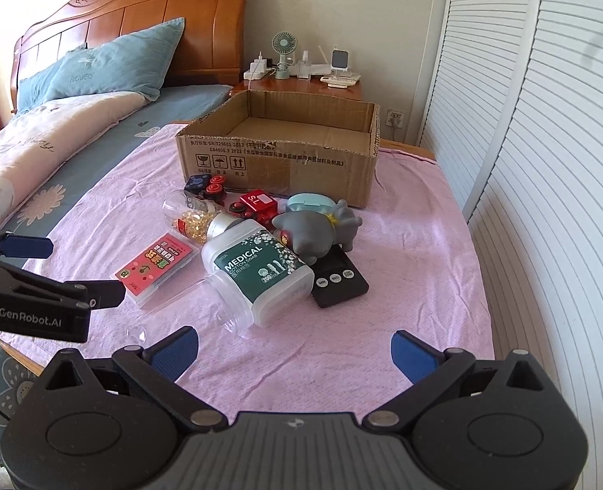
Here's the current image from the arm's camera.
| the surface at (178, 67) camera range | 107.7 centimetres |
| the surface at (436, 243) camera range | 33.5 centimetres |
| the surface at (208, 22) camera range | 95.0 centimetres |
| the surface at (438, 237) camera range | 34.1 centimetres |
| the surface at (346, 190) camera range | 35.4 centimetres |
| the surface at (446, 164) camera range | 98.3 centimetres |
